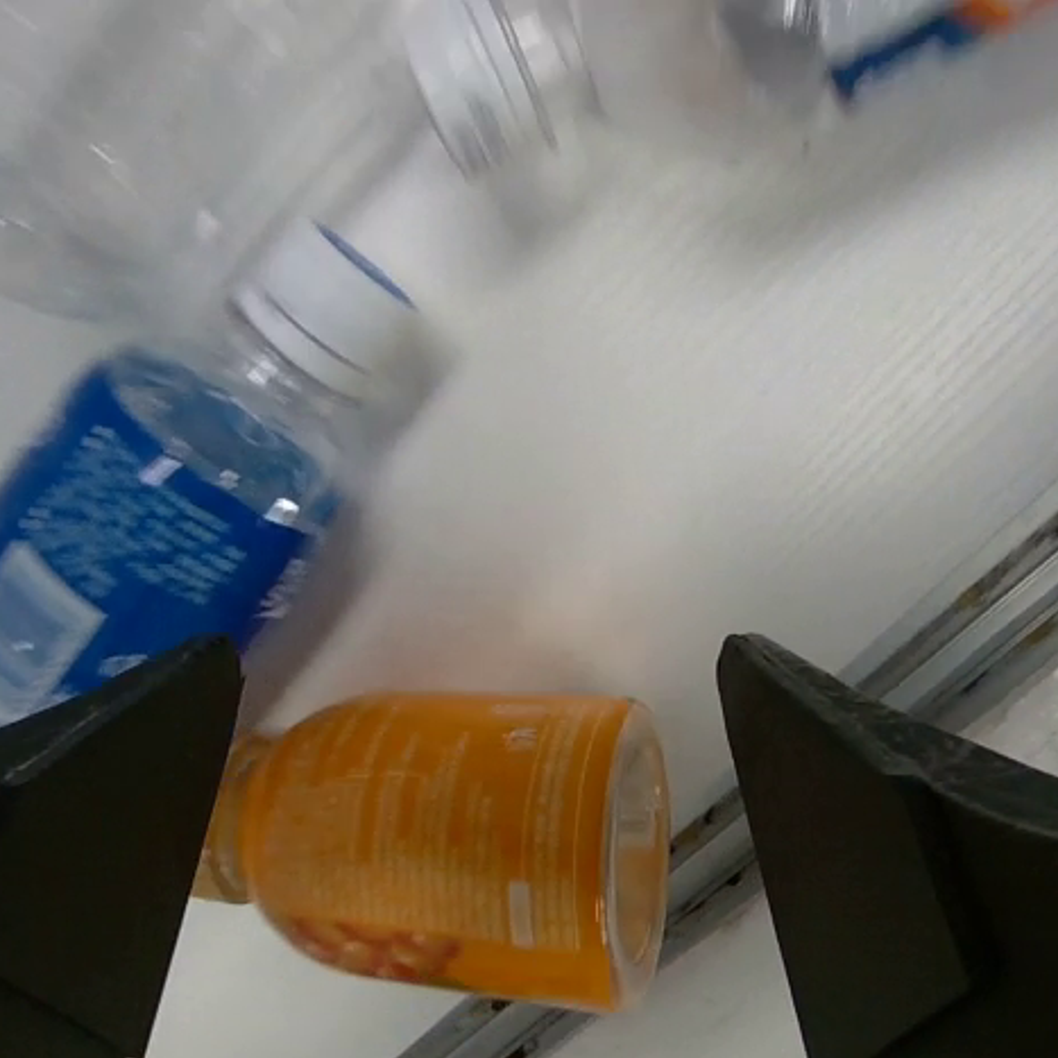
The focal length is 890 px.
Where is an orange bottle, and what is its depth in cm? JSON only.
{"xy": [456, 848], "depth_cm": 16.3}
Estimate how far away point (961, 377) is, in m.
0.20
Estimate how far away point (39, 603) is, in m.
0.16
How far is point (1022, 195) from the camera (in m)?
0.19
